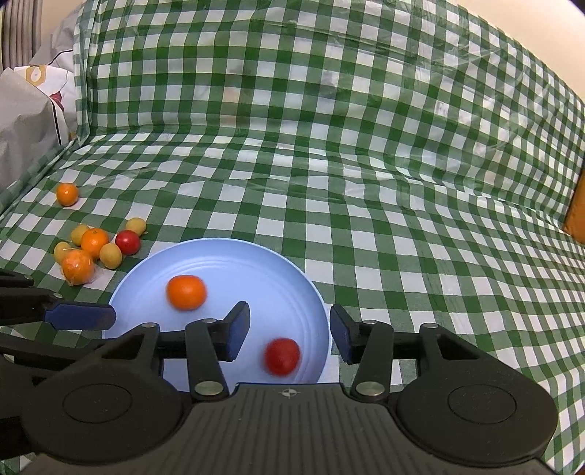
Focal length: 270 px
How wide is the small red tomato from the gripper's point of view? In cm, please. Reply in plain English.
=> Probably around 3.0 cm.
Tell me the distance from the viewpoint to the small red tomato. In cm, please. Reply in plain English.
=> The depth is 19.8 cm.
